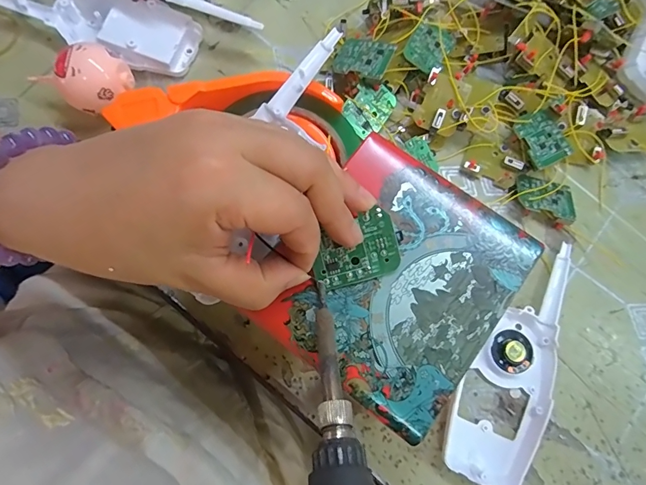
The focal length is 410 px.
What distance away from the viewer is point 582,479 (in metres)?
0.262

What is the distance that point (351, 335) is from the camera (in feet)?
0.629

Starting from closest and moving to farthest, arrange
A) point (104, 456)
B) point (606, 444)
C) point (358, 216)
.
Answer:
point (358, 216) → point (104, 456) → point (606, 444)

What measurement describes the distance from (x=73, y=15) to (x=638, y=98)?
1.479 ft

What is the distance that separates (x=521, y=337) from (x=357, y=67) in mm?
223

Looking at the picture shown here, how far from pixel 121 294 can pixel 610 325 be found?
1.330 feet

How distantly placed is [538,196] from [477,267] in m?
0.133

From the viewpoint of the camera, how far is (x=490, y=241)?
202mm

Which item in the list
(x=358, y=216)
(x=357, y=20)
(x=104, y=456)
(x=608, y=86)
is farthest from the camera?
(x=357, y=20)

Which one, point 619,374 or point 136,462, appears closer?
point 136,462

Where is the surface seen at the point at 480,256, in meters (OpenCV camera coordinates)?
(0.078, 0.007, 0.201)

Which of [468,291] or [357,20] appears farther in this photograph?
[357,20]

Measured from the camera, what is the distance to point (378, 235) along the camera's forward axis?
194 mm

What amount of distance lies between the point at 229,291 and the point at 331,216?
2.05 inches

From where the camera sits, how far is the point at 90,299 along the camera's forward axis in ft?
1.245

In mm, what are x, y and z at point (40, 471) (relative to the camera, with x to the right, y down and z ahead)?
(-144, 116, 206)

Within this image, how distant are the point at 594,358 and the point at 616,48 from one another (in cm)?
24.0

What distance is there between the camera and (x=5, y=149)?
15.8 centimetres

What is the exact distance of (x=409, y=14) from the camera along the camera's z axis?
1.031 feet

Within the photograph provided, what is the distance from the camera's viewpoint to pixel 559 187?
0.303 m

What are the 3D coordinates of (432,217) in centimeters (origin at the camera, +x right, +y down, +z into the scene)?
(5.6, -1.3, 20.6)

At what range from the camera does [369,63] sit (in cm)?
29.9
